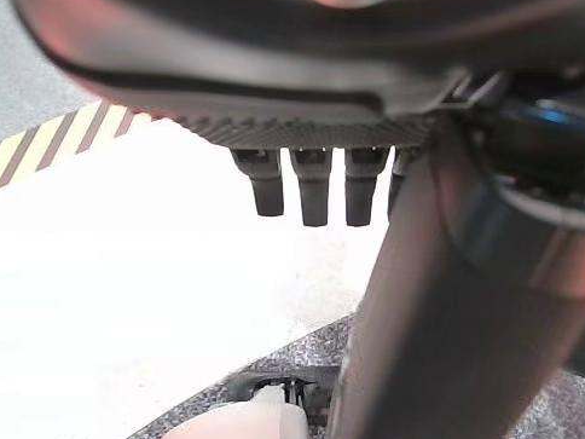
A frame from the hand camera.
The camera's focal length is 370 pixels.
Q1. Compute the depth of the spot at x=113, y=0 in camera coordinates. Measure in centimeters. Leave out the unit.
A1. 7.3

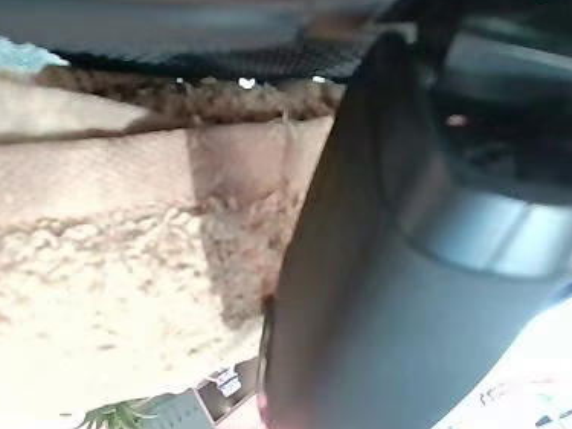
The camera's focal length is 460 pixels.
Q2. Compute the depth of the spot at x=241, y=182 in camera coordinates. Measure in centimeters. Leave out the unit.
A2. 8.2

